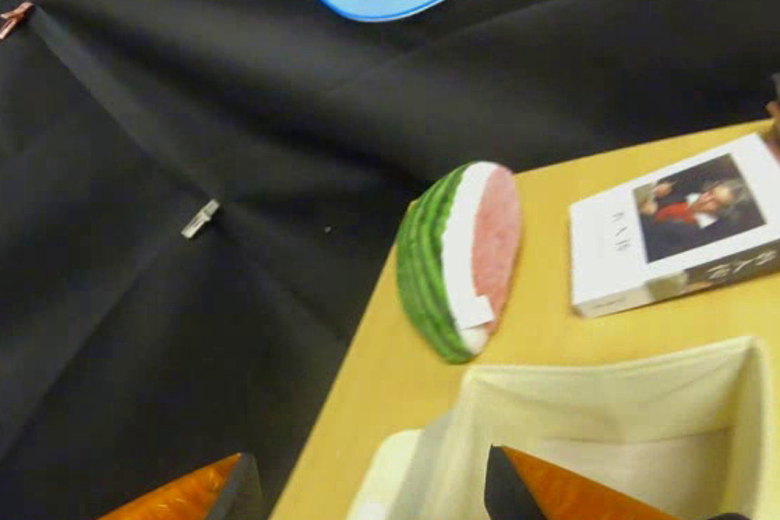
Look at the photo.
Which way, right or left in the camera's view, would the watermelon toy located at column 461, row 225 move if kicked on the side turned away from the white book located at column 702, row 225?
right

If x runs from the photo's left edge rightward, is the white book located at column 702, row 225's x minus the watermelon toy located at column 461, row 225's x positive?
yes

